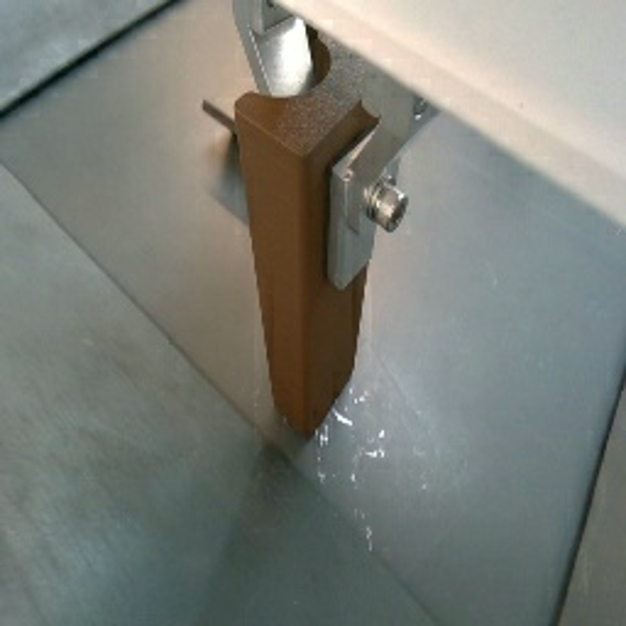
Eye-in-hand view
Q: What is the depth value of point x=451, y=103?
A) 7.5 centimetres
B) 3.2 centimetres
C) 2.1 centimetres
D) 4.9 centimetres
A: A
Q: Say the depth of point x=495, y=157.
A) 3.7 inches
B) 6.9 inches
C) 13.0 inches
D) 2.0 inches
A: C
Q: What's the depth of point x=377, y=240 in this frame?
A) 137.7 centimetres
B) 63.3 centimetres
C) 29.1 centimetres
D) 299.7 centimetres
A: C
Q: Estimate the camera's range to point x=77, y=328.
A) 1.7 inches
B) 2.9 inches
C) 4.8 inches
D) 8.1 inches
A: D
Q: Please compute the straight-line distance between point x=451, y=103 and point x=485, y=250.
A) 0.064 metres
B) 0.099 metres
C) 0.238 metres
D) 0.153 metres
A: C
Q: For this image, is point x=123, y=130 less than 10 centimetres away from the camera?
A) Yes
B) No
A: B
